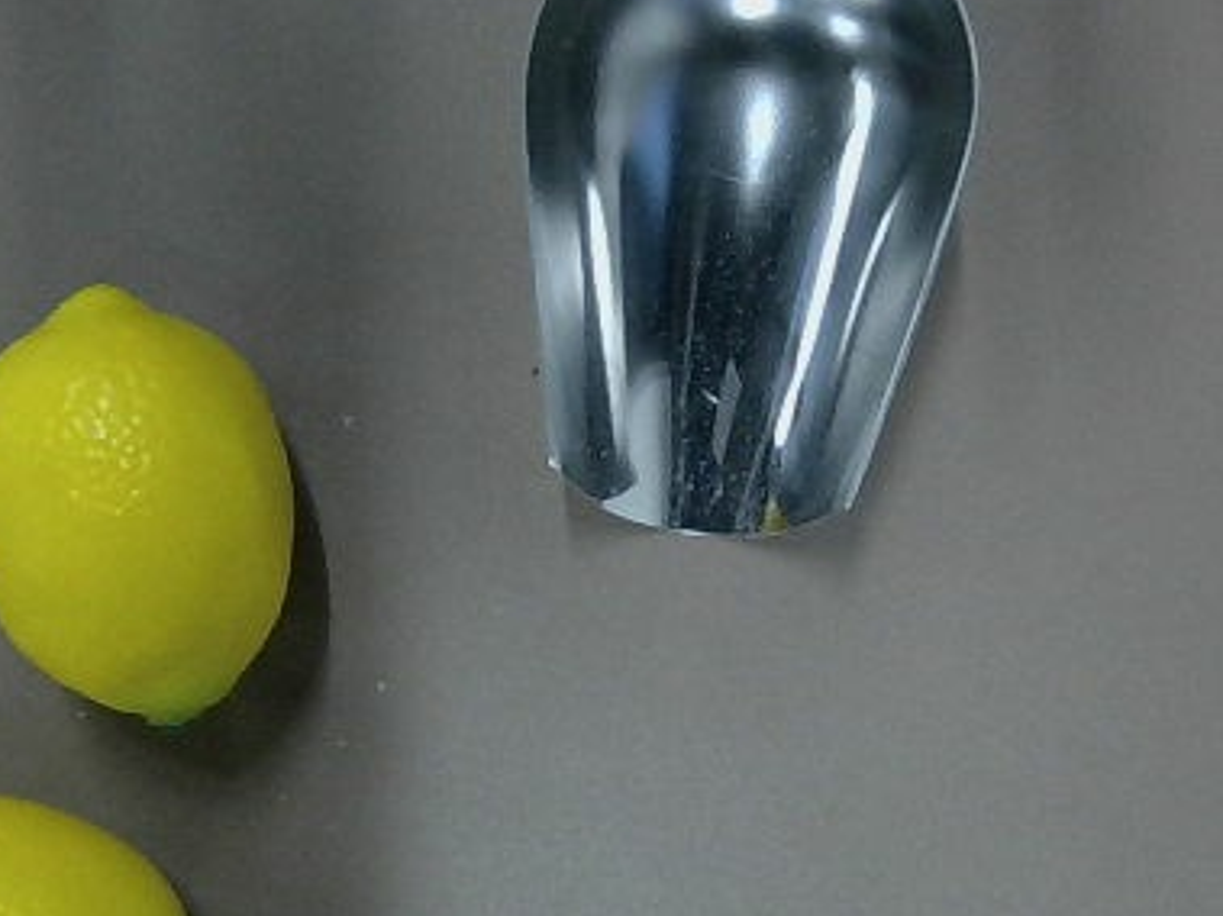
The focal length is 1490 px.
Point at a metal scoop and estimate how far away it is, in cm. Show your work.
Location: (753, 79)
Opposite edges: (527, 112), (972, 112)
Apparent span = 972 - 527 = 445 px
Real span ≈ 9.7 cm
Depth = focal length × real span / apparent span = 1490 × 9.7 / 445 = 32.5 cm
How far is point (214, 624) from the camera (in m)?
0.309
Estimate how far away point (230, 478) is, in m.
0.308
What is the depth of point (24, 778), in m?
0.358
